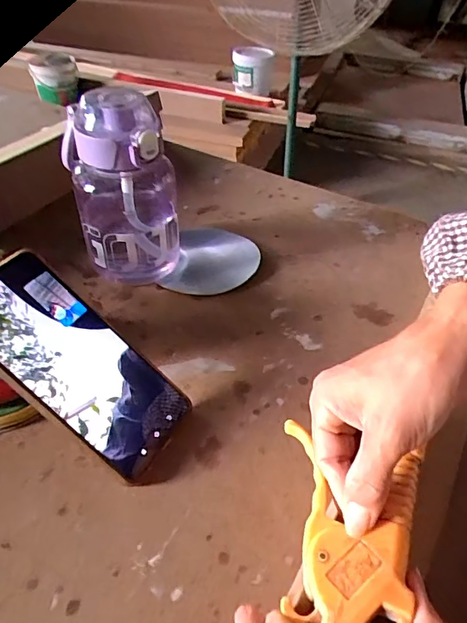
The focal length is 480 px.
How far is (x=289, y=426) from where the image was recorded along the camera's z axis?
31.1cm

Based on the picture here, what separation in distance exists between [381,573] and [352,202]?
18.12 inches

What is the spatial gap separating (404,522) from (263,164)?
2529mm

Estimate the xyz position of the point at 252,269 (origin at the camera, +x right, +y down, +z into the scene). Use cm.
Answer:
(1.9, -4.3, 48.3)

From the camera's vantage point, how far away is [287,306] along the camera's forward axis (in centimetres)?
45.3

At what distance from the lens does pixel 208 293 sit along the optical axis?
0.467m

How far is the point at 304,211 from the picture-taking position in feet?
1.937

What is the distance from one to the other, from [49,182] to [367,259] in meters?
0.368

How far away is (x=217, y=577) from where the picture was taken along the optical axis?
278 millimetres

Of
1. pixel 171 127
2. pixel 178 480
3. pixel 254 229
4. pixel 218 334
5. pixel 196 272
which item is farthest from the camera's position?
pixel 171 127

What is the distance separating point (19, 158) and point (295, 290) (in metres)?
0.332

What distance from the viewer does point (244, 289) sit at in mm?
467

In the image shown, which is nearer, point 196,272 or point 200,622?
point 200,622

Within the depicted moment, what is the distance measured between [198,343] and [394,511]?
21.5 centimetres

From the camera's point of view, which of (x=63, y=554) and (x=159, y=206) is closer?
(x=63, y=554)

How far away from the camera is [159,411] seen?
341 millimetres

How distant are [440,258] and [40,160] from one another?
1.425 feet

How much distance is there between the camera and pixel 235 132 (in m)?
2.520

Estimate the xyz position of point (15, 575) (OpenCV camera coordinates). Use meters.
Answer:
(-0.125, 0.151, 0.274)

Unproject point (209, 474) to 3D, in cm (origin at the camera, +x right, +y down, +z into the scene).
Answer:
(-1.6, 11.1, 32.6)

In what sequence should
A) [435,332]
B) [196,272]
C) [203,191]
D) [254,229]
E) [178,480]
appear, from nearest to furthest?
[435,332] → [178,480] → [196,272] → [254,229] → [203,191]

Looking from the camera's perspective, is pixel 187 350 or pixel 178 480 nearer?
pixel 178 480

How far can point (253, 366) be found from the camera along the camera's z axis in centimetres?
39.8
